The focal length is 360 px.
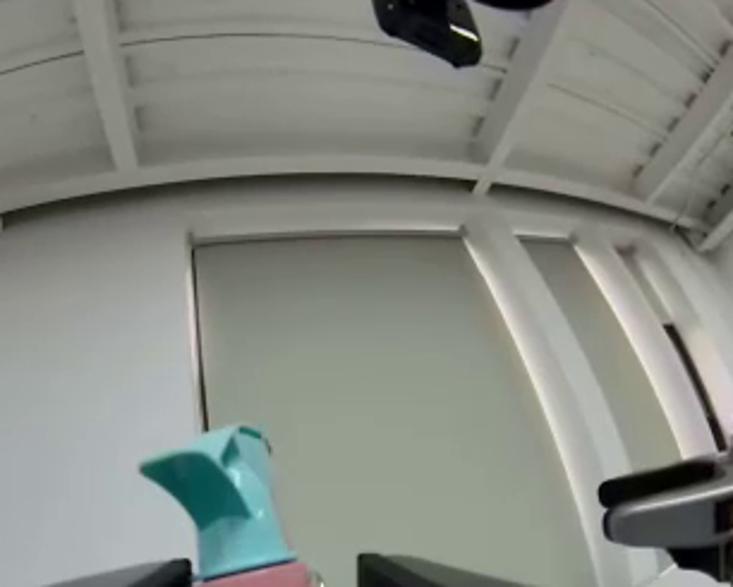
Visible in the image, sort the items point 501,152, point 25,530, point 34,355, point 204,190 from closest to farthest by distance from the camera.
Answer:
1. point 25,530
2. point 34,355
3. point 204,190
4. point 501,152

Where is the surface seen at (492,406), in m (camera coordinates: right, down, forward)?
(0.553, 0.456, 1.526)

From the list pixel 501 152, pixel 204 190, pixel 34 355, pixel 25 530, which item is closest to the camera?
pixel 25 530

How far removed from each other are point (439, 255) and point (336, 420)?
1.150 metres

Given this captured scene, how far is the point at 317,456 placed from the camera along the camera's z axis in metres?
1.157

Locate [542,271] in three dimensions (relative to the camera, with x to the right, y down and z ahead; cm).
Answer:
(103.7, -15.2, 219.5)

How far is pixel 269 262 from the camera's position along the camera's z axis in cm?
169.7

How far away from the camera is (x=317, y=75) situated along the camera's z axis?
1.629 m

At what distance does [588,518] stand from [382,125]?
205.0 centimetres

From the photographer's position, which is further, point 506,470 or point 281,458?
point 506,470

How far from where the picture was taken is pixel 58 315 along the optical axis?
1.061 metres

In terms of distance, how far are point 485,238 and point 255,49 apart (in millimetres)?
1446

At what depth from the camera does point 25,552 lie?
21.05 inches

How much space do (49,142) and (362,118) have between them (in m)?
1.516

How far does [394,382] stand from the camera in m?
1.453

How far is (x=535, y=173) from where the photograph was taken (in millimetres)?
2226

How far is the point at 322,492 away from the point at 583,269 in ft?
7.173

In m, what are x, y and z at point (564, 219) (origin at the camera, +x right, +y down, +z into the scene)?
(1.279, -0.509, 2.394)

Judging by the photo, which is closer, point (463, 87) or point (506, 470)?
point (506, 470)

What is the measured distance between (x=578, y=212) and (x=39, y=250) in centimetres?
316.3

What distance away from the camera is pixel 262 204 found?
1.711 m

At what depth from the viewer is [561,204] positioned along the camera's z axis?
248.4 centimetres

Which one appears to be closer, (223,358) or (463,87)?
(223,358)
